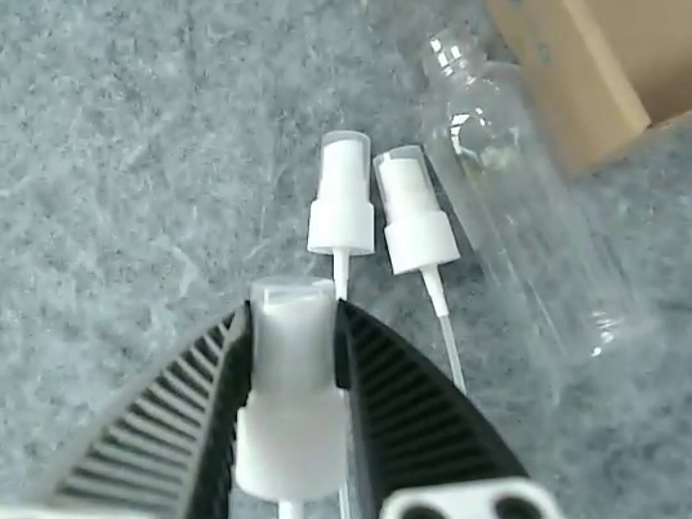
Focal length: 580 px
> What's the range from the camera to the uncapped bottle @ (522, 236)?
About 22.1 cm
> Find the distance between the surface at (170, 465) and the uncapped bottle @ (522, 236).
About 16.7 cm
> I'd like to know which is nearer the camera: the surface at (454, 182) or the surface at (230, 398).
The surface at (230, 398)
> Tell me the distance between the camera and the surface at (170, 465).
About 8.7 cm
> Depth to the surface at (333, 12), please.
About 24.3 cm
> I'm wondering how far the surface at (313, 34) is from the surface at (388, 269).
About 10.4 cm
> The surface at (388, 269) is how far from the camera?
About 22.6 cm
